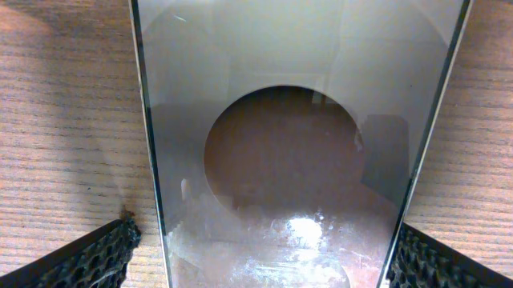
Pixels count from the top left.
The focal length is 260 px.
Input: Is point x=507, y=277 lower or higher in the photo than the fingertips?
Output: lower
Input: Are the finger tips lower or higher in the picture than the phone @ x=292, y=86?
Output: lower
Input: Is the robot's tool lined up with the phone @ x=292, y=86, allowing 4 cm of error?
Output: no
